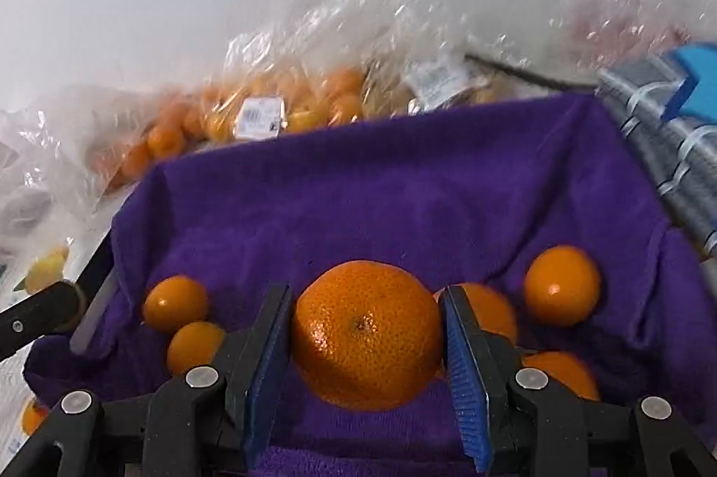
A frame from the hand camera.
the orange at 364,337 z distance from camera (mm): 96
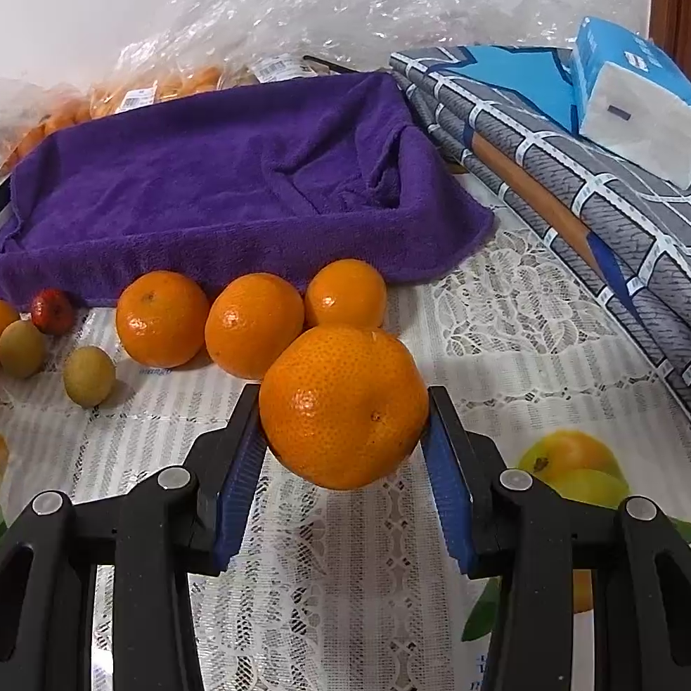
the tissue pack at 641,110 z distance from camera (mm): 195
